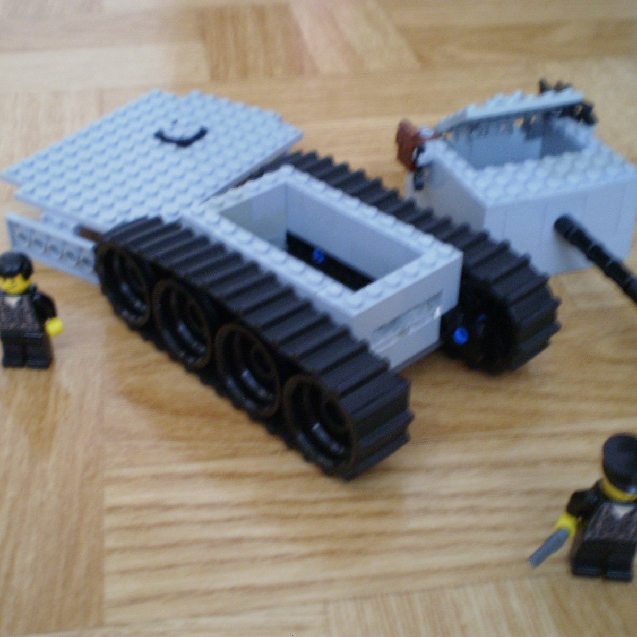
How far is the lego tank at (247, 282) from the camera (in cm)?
37.9
